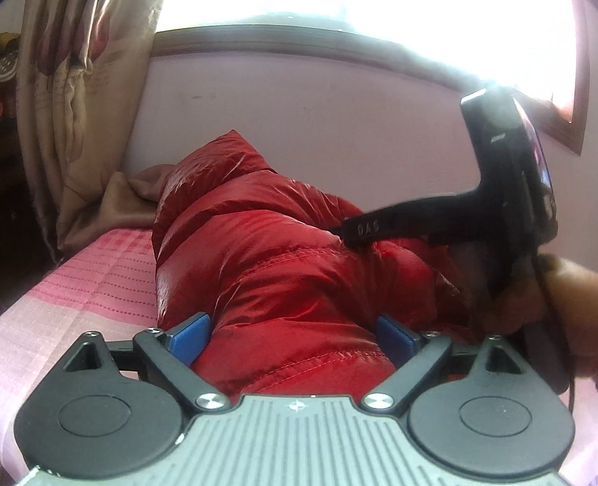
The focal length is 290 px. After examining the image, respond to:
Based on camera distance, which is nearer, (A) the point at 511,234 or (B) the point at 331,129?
(A) the point at 511,234

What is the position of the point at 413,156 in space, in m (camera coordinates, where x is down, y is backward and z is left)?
(-0.176, -0.528, -0.230)

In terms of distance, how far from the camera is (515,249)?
0.104 metres

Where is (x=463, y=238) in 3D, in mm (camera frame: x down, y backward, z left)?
(-3, -133, -87)

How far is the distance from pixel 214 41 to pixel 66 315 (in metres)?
0.570

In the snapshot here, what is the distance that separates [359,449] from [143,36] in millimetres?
731

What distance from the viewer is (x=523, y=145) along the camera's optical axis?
91 mm

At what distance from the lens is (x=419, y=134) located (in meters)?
0.510

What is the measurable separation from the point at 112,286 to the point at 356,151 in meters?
0.483

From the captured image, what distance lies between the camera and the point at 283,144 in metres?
0.548

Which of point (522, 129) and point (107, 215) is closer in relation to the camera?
point (522, 129)

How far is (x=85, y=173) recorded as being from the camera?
17.71 inches

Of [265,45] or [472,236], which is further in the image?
[265,45]

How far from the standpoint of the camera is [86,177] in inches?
17.98

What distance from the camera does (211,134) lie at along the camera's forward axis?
21.74 inches

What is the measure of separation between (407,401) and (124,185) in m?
0.605

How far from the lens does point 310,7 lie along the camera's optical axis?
1.545ft
